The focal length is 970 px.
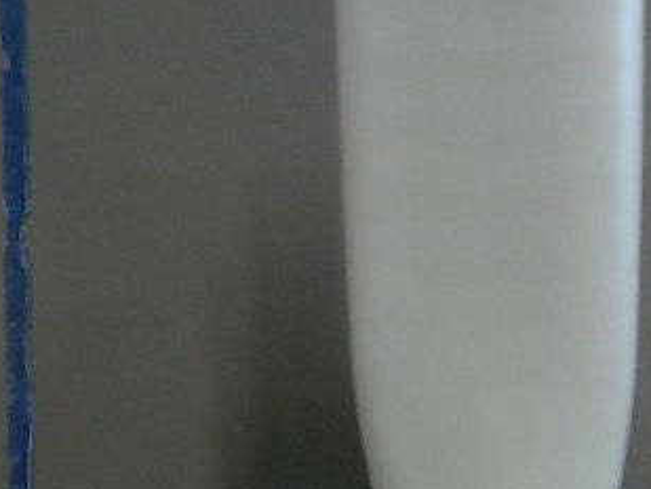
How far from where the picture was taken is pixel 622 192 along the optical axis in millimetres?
118

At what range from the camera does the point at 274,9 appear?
347 millimetres

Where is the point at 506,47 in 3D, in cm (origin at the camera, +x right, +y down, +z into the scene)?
(2.1, -2.3, 11.3)

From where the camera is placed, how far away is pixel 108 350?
0.36m

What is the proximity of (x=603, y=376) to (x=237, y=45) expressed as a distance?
25.6 centimetres

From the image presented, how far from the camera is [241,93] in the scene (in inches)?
13.74

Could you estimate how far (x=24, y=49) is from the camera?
1.179 ft

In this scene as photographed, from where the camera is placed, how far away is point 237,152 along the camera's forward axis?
349 mm

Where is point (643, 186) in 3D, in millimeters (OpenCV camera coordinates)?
(111, -20, 332)

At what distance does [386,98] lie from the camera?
0.392 ft

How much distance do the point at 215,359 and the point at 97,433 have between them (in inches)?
2.01

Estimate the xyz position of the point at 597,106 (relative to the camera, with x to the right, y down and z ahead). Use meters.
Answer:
(0.032, -0.016, 0.115)

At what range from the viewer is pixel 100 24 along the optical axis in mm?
356

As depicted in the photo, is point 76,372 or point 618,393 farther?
point 76,372

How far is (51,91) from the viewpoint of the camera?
1.175 ft

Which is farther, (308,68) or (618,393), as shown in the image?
(308,68)

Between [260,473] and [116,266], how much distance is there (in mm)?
90

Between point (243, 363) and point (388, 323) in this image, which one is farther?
point (243, 363)

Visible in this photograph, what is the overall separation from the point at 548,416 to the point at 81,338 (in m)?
0.27

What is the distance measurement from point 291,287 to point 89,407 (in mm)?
86

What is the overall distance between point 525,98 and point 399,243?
0.076 feet
